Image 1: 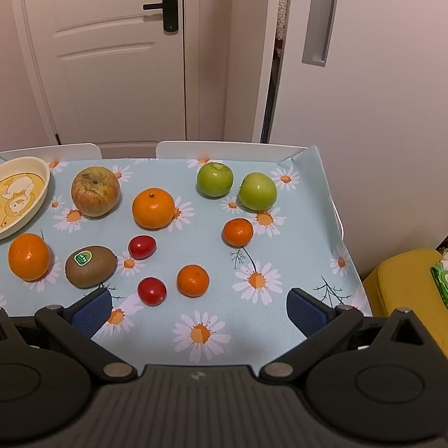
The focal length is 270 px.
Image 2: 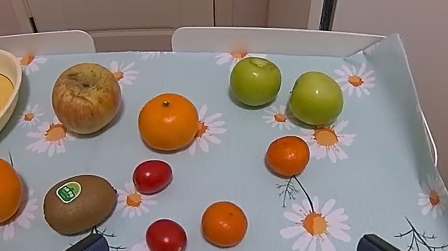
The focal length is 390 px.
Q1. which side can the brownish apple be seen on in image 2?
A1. left

